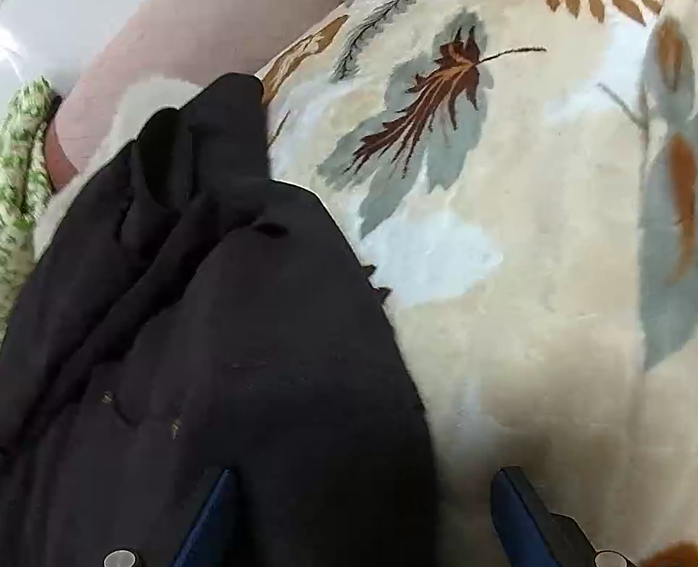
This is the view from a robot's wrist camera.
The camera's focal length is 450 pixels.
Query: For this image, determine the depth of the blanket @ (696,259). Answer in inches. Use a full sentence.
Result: The image puts the blanket @ (696,259) at a depth of 3.9 inches.
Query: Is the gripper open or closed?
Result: The gripper is open, with a wide gap between its two fingers.
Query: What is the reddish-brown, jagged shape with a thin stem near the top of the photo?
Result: It is a leaf design printed on the fabric.
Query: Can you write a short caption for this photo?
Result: A gripper reaches over a piece of clothing lying on leaf-patterned fabric.
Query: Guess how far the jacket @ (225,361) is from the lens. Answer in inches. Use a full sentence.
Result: In this image, the depth of the jacket @ (225,361) is roughly 5.5 inches.
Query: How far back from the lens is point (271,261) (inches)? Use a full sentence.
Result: Along the camera's viewing axis, point (271,261) is 7.5 inches out.
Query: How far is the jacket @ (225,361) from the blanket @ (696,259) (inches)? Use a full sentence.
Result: Measured point to point, the jacket @ (225,361) and the blanket @ (696,259) are 5.8 inches apart.
